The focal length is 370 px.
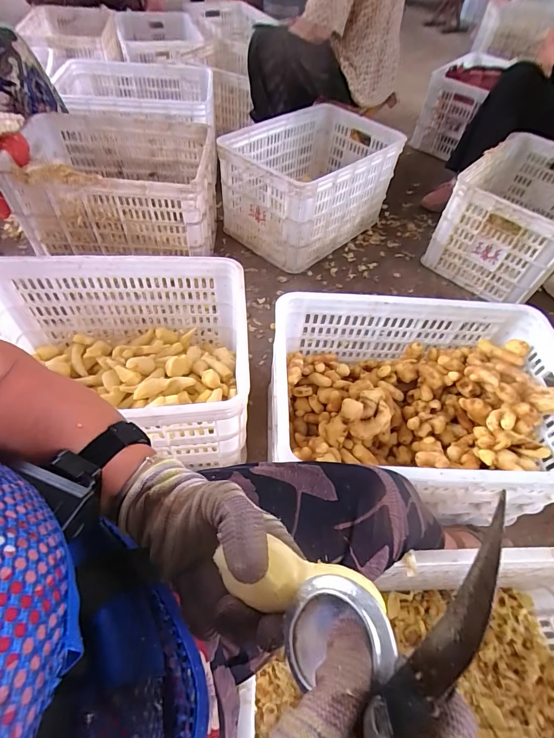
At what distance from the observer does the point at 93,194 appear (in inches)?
33.77

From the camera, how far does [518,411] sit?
0.68 m

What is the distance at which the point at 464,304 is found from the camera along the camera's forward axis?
2.357ft

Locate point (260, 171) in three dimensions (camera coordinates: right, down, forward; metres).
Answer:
(-0.045, -0.537, 1.005)

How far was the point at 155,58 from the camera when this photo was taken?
1342mm

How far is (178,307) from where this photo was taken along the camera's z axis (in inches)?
32.67

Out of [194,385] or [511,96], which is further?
[511,96]

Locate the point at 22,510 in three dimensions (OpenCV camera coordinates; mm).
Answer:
(-125, 69, 180)

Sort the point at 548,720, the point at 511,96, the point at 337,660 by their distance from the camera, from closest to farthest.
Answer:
the point at 337,660
the point at 548,720
the point at 511,96

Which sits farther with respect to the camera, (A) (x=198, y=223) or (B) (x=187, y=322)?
(A) (x=198, y=223)

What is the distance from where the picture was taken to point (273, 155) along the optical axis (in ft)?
4.10

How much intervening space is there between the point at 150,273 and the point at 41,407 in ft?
1.69

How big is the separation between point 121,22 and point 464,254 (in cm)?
162.6

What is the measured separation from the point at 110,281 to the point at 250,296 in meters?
0.43

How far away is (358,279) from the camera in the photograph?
119.3 centimetres

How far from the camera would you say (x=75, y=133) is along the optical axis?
3.426ft

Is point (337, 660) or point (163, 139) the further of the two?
point (163, 139)

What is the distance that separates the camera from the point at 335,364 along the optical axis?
806mm

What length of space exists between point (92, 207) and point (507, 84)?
51.90 inches

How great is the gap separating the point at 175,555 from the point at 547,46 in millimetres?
1846

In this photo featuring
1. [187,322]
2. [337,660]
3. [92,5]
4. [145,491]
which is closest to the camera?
[337,660]

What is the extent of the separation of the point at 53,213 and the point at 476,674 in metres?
1.25

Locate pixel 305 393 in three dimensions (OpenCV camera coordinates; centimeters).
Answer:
(6.0, 5.2, 77.8)
